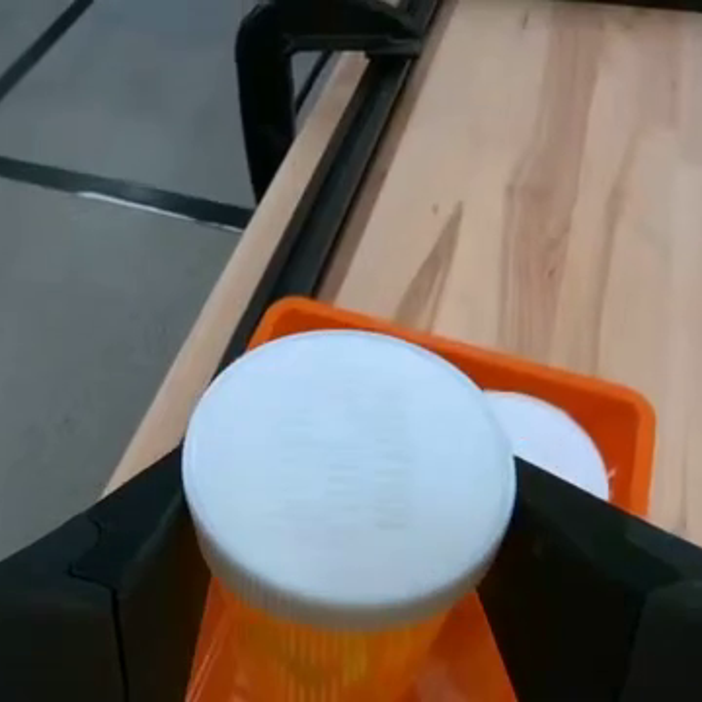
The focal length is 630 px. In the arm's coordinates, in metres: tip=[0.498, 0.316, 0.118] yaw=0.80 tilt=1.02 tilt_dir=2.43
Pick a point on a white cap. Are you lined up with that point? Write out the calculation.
White cap: pixel (348, 465)
Spot straight below the gripper: (343, 469)
Error right in the image: about 0.000 m
Error up in the image: about -0.015 m
Image right, in the arm's axes = (cos(yaw), sin(yaw)) = (cos(0.80), sin(0.80)) = (0.697, 0.717)
Image up, in the arm's axes = (-sin(yaw), cos(yaw)) = (-0.717, 0.697)
Move = error right * image right + error up * image up = 0.000 * (0.697, 0.717) + (-0.015) * (-0.717, 0.697) = (0.011, -0.010) m
New position = tip + move = (0.498, 0.316) + (0.011, -0.010) = (0.509, 0.306) m
Length of the move = sqrt(0.011^2 + (-0.010)^2) = 0.015 m
Lined up (within 0.02 m)? 0.015 < 0.02, so yes
